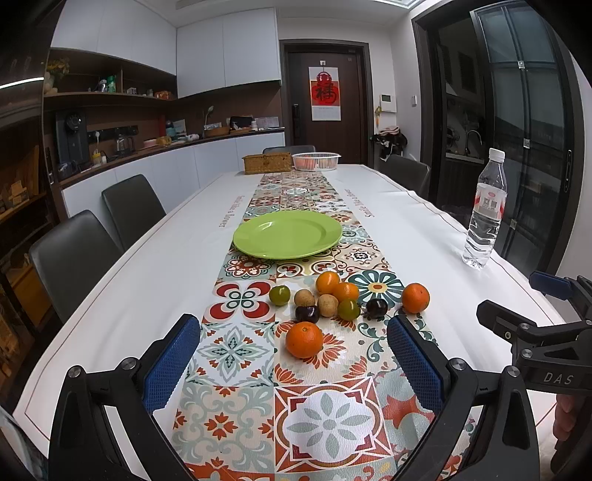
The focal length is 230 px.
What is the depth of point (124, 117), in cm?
125.4
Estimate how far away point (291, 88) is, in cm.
204.5
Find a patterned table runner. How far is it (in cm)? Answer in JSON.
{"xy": [259, 413], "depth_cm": 17.0}
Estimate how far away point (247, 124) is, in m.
2.001
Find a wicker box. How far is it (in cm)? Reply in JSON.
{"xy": [278, 161], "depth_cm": 113.0}
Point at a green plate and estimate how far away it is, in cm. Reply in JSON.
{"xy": [284, 234], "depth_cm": 47.5}
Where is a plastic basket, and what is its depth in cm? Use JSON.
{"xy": [311, 161], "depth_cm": 108.6}
